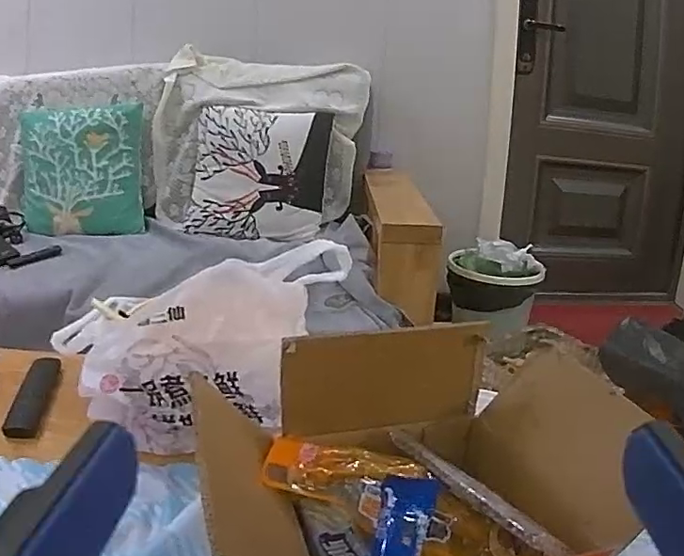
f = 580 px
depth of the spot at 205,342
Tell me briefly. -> Approximately 44.4 centimeters.
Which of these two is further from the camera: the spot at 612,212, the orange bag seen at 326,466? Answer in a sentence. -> The spot at 612,212 is the farther one.
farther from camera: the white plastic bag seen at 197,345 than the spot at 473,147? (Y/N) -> N
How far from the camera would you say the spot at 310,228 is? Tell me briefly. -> 156.9 centimeters.
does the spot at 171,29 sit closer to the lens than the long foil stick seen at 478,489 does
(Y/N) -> N
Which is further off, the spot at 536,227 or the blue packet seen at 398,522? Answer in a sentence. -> The spot at 536,227, it's more distant.
